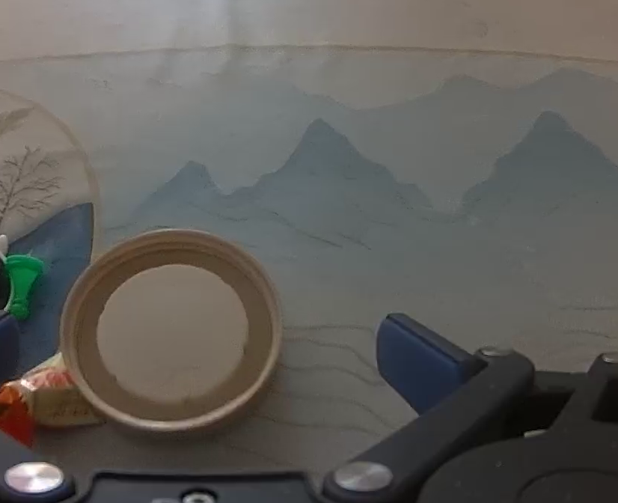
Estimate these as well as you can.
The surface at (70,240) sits 22.8 centimetres from the camera.
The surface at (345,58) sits 30.8 centimetres from the camera.
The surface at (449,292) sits 22.7 centimetres from the camera.
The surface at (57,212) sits 23.5 centimetres from the camera.
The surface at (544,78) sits 31.1 centimetres from the camera.
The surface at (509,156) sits 27.1 centimetres from the camera.
